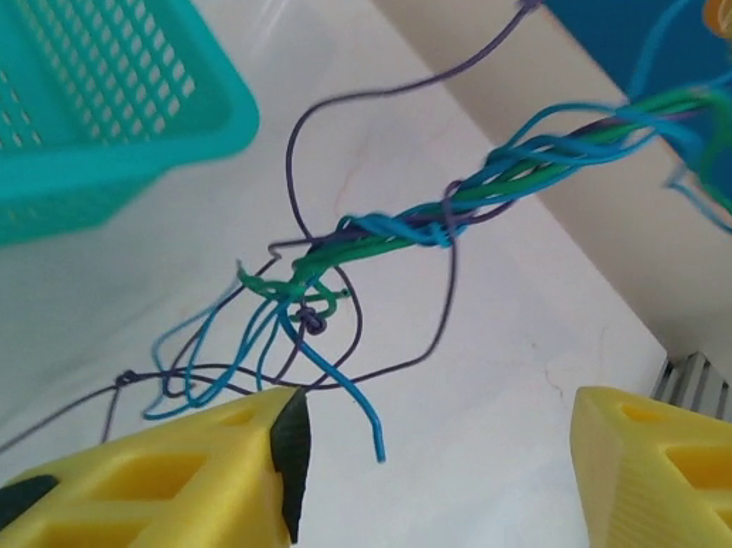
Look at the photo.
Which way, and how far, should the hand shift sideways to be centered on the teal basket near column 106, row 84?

0.18 meters to the left

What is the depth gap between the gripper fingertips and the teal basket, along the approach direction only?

0.22 meters

